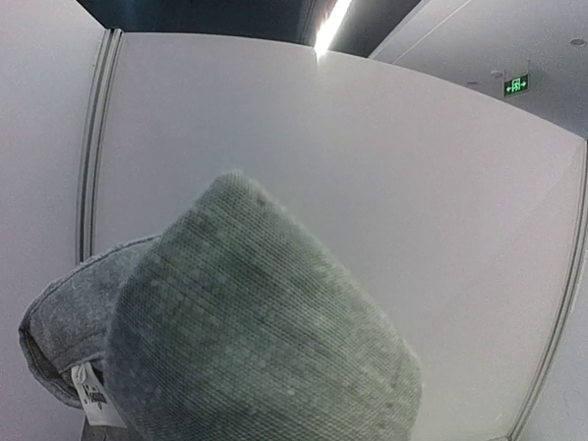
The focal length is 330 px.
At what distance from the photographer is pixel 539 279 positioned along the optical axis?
69.6cm

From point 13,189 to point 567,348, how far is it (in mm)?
1273

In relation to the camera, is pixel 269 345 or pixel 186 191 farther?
pixel 186 191

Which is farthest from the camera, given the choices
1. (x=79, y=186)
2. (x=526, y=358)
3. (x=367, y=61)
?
(x=526, y=358)

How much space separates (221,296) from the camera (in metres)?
0.068

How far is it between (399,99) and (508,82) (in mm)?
2671

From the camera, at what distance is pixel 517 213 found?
0.662m

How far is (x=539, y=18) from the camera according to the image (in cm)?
148.8

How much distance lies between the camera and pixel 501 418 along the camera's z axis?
0.748 metres

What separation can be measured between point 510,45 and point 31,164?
9.387 ft

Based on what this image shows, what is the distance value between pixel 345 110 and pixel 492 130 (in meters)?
0.347

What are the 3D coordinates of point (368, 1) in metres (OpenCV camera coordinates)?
(0.714, -2.134, 2.692)

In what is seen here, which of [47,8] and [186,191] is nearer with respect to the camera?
[47,8]

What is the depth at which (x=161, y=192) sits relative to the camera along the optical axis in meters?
0.561

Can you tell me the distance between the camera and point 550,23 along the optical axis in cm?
147.3

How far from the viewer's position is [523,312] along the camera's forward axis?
2.302 feet

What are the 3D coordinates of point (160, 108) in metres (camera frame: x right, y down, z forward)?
(-0.238, -0.200, 0.538)

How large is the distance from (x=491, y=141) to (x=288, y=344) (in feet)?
2.435

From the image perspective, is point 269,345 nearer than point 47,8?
Yes

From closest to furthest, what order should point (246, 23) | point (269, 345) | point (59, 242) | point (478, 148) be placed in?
point (269, 345) → point (59, 242) → point (478, 148) → point (246, 23)

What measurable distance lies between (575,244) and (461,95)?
0.552m

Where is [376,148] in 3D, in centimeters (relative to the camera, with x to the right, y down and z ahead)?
(15.4, -13.5, 60.1)

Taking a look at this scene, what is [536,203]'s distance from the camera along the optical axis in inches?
26.26
